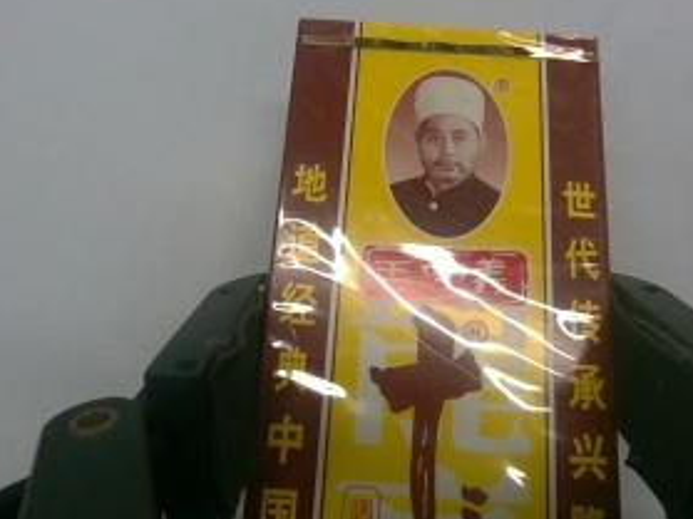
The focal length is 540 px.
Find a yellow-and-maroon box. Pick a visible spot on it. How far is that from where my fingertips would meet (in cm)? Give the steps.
Where the fingertips would meet: at (426, 321), depth: about 11.2 cm
Yellow-and-maroon box: at (438, 465), depth: about 8.4 cm
Forward = object depth - fingertip depth = 8.4 - 11.2 = -2.8 cm
Right of the fingertips: about 0.0 cm
Down from the fingertips: about 2.0 cm
Distance = sqrt(forward^2 + right^2 + down^2) = sqrt((-2.8)^2 + 0.0^2 + 2.0^2) = 3.4 cm
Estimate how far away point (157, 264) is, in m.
0.135
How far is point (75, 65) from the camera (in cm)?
14.6
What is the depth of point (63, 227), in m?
0.136
